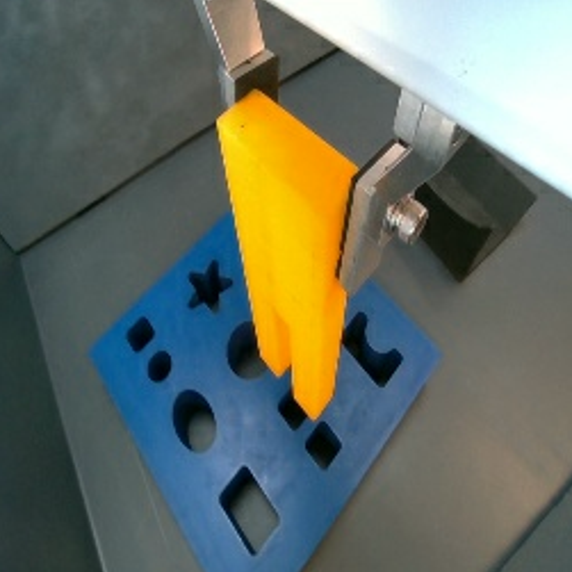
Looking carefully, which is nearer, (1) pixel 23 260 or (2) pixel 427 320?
(2) pixel 427 320

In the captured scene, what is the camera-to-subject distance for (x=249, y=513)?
31.3cm

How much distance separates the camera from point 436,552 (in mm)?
299

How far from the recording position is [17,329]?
14.30 inches

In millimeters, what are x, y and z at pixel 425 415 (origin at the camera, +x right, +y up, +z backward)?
(133, -93, -343)

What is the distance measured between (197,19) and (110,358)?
348 millimetres

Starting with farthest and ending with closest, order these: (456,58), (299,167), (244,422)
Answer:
(244,422) > (299,167) > (456,58)

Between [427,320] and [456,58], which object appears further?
[427,320]

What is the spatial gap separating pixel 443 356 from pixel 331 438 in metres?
0.139

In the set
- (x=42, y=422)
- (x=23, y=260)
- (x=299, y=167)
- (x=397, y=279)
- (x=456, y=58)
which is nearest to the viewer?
(x=456, y=58)

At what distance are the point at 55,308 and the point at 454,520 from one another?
0.440 meters

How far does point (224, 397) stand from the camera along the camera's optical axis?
0.304 m

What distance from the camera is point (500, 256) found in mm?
407

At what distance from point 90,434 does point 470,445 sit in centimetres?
36.5

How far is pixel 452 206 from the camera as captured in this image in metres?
0.364

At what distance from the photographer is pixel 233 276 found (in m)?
0.350

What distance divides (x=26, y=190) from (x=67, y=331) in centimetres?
14.6

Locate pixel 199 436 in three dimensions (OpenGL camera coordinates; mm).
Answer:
(-83, -109, -340)

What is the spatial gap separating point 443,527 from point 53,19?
570 millimetres

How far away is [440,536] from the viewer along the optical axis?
30.3cm

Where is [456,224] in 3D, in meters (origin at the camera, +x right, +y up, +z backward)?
(0.174, 0.047, -0.366)

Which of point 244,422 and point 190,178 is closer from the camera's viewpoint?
point 244,422

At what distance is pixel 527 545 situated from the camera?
292mm
